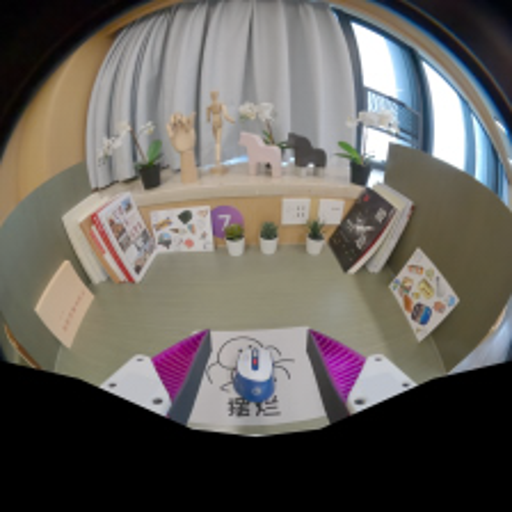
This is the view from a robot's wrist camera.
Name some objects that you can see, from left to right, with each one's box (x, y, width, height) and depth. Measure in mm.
red and white book: [94, 192, 61, 91]; 471 mm
white potted orchid: [98, 121, 64, 69]; 561 mm
white paper with drawing: [151, 206, 64, 45]; 619 mm
wooden mannequin figure: [167, 112, 30, 71]; 507 mm
white paper with drawing: [190, 327, 137, 100]; 279 mm
wooden mannequin figure: [206, 91, 29, 83]; 555 mm
small potted succulent: [224, 224, 21, 32]; 609 mm
blue and white computer mouse: [233, 347, 41, 55]; 292 mm
white potted orchid: [238, 103, 50, 48]; 570 mm
pink horse figurine: [240, 133, 41, 43]; 582 mm
small potted succulent: [261, 222, 18, 32]; 607 mm
black horse figurine: [288, 133, 39, 34]; 585 mm
small potted succulent: [306, 219, 19, 37]; 598 mm
black book: [329, 187, 66, 87]; 518 mm
white potted orchid: [336, 110, 64, 75]; 559 mm

